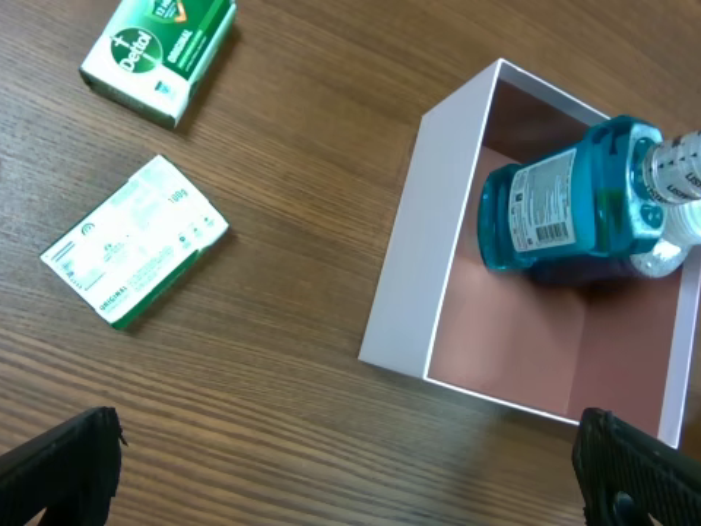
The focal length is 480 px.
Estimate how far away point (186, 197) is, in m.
0.270
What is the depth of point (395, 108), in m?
0.352
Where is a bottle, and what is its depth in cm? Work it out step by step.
Location: (568, 205)
Edge pixels: (587, 134), (639, 252)
Apparent size = √((639 − 587)² + (252 − 134)²) = 129 px
True size ≈ 7.2 cm
Depth = focal length × true size ÷ apparent size = 480 × 7.2 ÷ 129 = 26.8 cm
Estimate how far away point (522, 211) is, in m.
0.313
